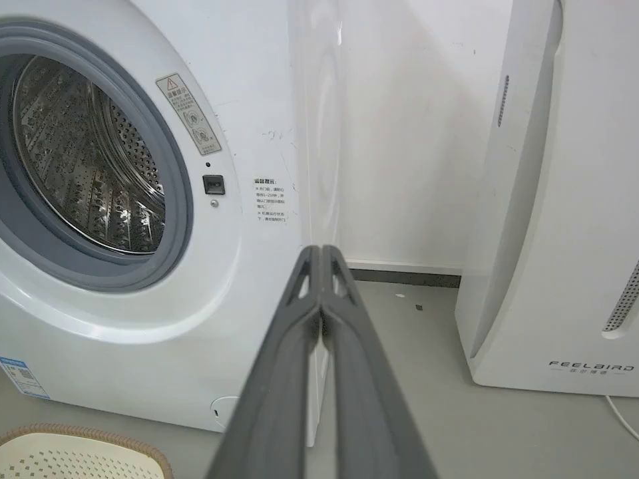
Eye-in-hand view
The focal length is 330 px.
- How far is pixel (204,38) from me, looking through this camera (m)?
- 0.272 m.
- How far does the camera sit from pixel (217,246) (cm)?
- 39.9 cm.
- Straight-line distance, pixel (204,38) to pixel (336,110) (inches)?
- 15.9 in.
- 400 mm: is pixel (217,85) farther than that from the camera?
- Nope.
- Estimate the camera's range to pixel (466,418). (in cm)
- 61.1 cm.
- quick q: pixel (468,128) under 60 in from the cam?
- Yep.
